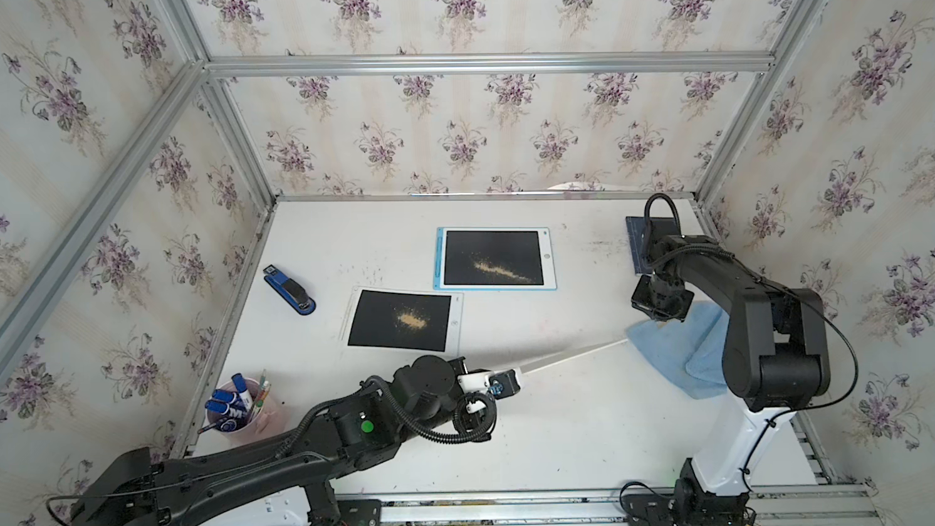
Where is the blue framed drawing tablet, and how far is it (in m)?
(497, 258), 1.106 m
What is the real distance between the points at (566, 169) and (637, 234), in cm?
25.6
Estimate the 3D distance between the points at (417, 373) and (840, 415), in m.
0.805
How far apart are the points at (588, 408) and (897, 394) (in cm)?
49.1
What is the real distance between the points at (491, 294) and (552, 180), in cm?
40.6
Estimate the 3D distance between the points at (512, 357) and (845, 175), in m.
0.707
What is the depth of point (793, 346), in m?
0.536
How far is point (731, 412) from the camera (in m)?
0.578
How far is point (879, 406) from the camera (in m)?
0.766
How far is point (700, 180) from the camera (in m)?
1.254
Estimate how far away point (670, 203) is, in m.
0.908
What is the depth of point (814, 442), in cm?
88.6
